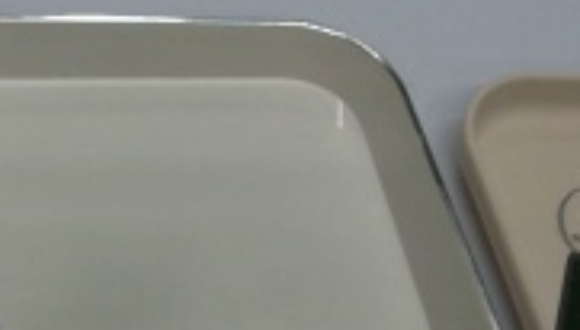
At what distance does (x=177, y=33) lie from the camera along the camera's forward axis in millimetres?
223

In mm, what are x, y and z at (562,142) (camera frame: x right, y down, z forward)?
(90, -7, 243)

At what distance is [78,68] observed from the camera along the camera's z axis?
0.703 feet

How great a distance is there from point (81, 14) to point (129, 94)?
37mm

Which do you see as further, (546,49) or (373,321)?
(546,49)

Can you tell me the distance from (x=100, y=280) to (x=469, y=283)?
0.320 feet

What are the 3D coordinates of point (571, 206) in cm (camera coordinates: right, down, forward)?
(8.7, 1.4, 22.6)

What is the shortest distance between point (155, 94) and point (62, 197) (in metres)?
0.048

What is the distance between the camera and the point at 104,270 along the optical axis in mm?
175

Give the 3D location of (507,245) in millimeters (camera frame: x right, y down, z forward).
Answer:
(60, 23, 200)

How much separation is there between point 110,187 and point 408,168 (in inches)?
3.51

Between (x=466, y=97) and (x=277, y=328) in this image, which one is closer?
(x=277, y=328)

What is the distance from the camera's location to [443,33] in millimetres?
268

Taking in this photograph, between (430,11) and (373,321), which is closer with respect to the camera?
(373,321)

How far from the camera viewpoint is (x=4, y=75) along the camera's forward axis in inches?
8.16

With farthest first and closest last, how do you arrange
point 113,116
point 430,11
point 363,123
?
point 430,11 > point 363,123 > point 113,116

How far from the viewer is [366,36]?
256 mm

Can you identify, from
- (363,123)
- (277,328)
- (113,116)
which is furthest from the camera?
(363,123)

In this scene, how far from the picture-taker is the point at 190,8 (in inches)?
9.62

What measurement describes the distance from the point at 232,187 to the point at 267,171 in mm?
13

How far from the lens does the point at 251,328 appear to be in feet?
0.574

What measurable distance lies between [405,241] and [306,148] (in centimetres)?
4.2

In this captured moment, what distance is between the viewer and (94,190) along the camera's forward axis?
0.622ft
